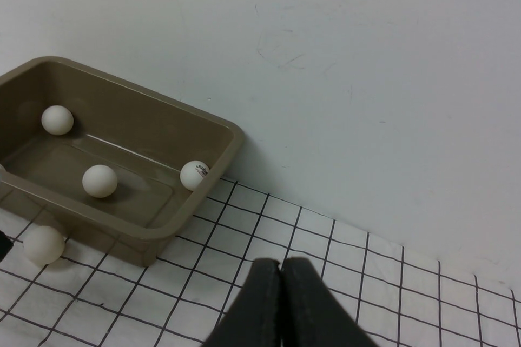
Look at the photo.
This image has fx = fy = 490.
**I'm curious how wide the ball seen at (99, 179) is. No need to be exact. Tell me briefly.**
Probably around 4 centimetres.

